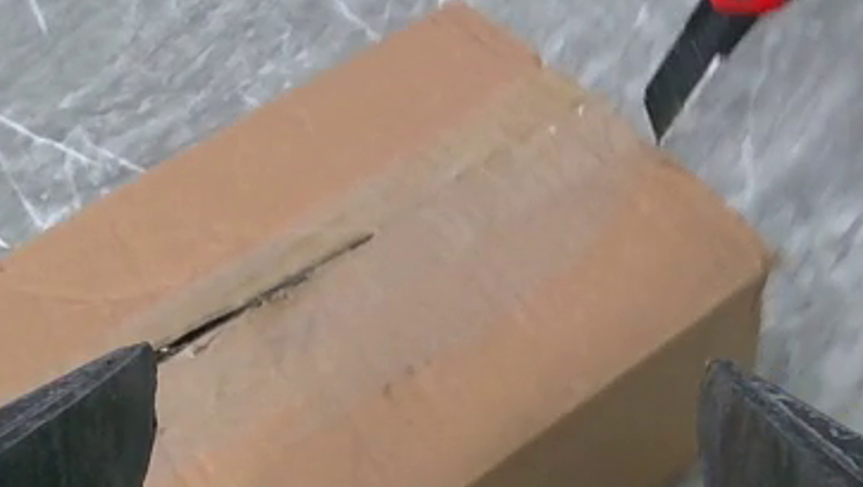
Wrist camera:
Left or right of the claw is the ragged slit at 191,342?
Left
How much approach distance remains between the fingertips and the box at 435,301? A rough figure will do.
8 centimetres
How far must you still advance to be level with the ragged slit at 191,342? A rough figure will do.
7 centimetres
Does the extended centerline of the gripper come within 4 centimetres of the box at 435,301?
No
